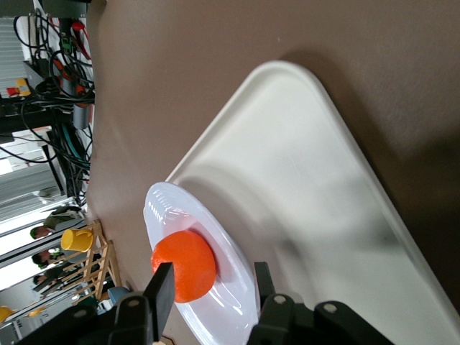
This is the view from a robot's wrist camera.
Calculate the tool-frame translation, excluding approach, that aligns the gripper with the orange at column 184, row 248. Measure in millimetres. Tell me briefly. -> Shift 36 mm to the left and 30 mm down.
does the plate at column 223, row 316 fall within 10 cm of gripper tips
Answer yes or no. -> No.
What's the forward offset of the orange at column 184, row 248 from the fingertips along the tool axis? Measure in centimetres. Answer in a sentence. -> Along where the gripper points, the separation between its tips and the orange at column 184, row 248 is 11.6 cm.
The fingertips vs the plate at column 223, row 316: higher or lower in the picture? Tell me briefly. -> The fingertips are higher in the picture.
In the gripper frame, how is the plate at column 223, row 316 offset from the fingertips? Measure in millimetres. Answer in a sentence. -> It's 2 mm to the right, 137 mm down and 163 mm forward in the gripper's frame.
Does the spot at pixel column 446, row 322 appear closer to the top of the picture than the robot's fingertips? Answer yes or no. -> No.
